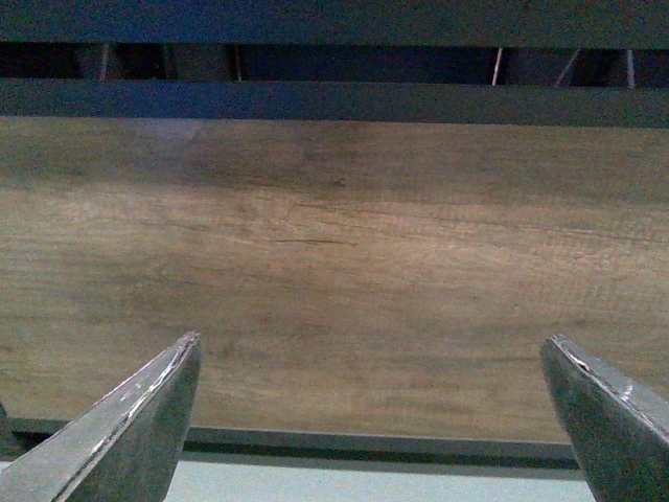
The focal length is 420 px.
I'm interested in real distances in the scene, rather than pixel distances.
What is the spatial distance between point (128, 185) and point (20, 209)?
4.56 inches

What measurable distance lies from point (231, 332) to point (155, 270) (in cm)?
10.5

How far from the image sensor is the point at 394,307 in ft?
1.417

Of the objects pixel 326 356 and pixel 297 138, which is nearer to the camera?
pixel 297 138

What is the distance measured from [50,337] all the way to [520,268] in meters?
0.518

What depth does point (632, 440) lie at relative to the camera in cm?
7.4

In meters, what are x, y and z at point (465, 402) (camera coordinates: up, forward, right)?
(-0.175, 0.497, 0.157)

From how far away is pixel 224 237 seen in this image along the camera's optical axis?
40.2cm

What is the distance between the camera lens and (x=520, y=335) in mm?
437

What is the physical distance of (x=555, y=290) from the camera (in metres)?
0.408

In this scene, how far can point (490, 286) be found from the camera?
410mm

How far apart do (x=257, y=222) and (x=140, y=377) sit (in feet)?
1.042

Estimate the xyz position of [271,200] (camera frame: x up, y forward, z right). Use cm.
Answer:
(5.1, 38.0, -5.8)

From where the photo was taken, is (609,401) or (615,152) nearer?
(609,401)

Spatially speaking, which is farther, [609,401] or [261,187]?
[261,187]

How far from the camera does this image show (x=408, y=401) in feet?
1.655

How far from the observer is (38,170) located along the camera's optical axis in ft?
1.235

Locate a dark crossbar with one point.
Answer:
(335,98)
